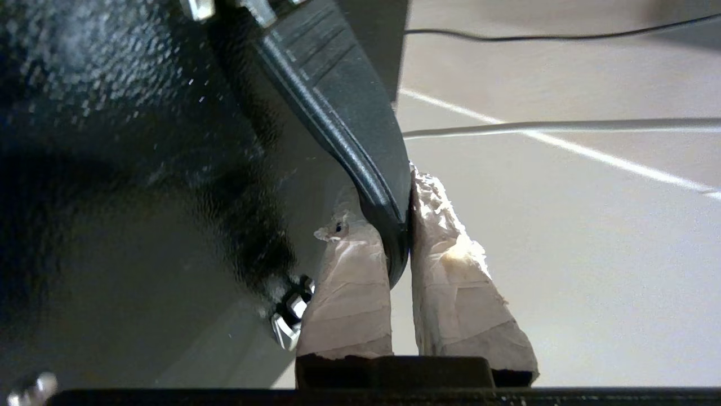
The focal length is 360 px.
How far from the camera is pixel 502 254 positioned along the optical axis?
0.471 m

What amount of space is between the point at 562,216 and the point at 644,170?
0.353 feet

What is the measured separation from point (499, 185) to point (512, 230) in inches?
2.48

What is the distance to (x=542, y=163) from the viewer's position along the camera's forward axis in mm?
474

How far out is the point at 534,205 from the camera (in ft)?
1.536

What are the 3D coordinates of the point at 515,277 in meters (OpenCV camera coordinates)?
(0.199, 0.094, 0.470)

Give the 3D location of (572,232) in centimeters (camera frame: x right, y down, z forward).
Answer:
(26.9, 3.4, 46.2)

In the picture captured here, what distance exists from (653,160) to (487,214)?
0.198 metres

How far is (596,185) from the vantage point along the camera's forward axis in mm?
452

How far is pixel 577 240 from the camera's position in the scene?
1.528 feet

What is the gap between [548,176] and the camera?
469 mm

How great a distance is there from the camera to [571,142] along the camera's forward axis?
1.515 ft

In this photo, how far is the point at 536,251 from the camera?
1.526 ft

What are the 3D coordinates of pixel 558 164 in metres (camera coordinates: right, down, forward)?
(0.255, -0.052, 0.468)

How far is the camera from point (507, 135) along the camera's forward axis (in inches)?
19.48
